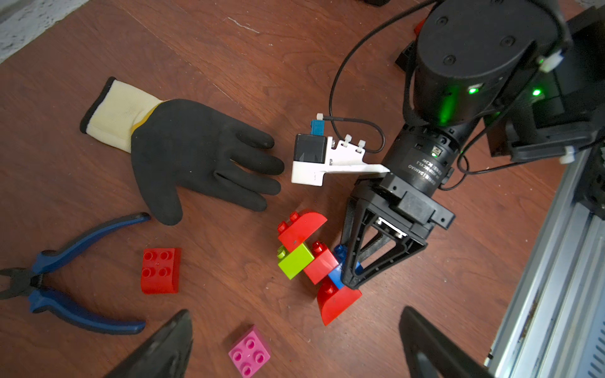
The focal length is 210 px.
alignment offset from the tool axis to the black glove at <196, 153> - left by 12.2 cm / up by 1.2 cm
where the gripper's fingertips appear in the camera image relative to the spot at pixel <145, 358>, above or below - above
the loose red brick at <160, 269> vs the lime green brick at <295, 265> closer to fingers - the lime green brick
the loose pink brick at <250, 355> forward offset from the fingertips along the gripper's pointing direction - 6.4 cm
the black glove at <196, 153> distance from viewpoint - 25.6 cm
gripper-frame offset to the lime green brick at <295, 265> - left by 0.3 cm / down by 6.8 cm / forward by 9.6 cm
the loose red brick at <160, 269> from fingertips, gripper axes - left by 14.8 cm / down by 8.3 cm / forward by 10.7 cm
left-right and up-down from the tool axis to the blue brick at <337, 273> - right by 3.9 cm / down by 7.8 cm
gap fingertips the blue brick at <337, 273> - 12.9 cm
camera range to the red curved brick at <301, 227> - 21.2 cm
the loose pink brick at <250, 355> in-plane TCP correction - left by 5.0 cm / down by 15.4 cm
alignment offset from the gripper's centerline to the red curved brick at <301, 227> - right by 0.3 cm / down by 3.7 cm
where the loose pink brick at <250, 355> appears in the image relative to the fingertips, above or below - below
